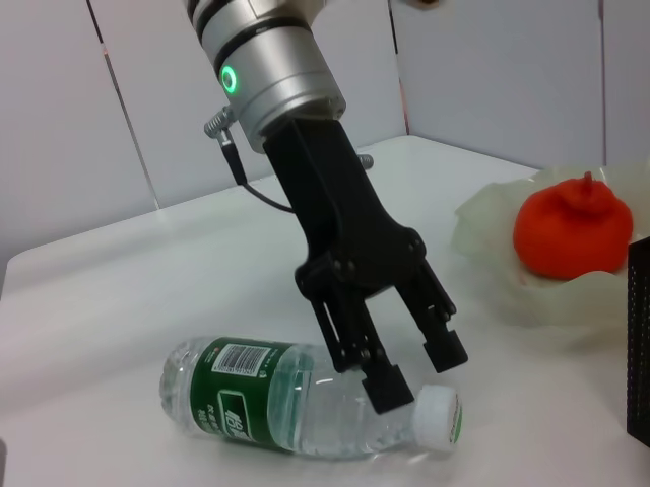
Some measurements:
How broad is the white cap? Answer in inches. Roughly is fine. Format: JSON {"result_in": 1}
Camera-to-white cap range? Answer in inches. Roughly is fine. Format: JSON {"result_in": 13}
